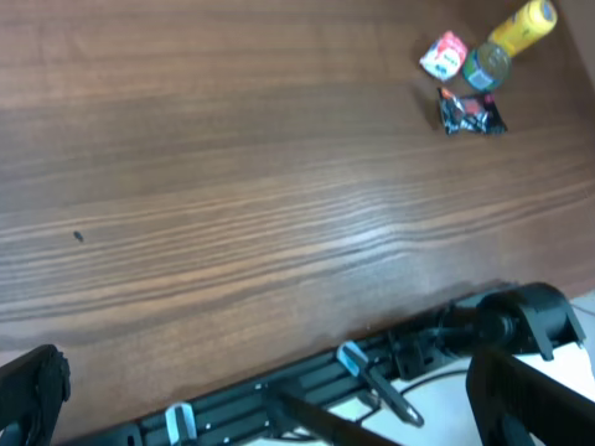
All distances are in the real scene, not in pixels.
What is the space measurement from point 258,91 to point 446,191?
1.039 feet

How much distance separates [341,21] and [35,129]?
1.504ft

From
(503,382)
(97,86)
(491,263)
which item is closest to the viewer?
(503,382)

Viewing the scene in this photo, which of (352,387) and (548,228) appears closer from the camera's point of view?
(352,387)

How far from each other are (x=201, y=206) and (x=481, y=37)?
60.2 cm

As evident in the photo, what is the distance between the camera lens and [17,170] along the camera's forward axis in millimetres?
404

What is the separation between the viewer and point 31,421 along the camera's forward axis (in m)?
0.079

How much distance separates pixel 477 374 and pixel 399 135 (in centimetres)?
55.5

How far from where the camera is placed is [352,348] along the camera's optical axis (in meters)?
0.474

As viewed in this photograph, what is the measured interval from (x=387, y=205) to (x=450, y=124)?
0.598 feet

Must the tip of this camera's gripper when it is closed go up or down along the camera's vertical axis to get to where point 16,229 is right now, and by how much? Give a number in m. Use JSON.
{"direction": "up", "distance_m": 0.027}

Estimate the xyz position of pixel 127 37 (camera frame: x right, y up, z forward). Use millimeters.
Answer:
(-213, 231, 484)

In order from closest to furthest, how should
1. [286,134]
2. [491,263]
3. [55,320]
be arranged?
[55,320] → [286,134] → [491,263]

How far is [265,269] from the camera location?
48.5cm

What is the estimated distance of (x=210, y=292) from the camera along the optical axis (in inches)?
17.84

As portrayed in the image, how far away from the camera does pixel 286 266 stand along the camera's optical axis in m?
0.496

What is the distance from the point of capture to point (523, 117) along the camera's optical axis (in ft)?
2.395

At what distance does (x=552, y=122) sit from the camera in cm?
75.5

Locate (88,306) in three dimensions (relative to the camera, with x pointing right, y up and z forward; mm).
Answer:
(-218, -87, 402)

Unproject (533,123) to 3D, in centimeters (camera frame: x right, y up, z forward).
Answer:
(41.4, 17.6, 73.6)

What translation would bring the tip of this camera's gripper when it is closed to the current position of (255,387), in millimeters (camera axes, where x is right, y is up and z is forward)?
(-38, -147, 343)

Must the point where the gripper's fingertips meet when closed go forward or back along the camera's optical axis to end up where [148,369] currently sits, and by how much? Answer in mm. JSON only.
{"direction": "forward", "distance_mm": 315}

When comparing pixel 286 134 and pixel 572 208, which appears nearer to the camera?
pixel 286 134

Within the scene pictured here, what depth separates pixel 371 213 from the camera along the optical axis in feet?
1.842

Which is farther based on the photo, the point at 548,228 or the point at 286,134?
the point at 548,228

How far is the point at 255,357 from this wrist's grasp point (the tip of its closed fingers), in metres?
0.384

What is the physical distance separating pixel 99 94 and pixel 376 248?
0.398 meters
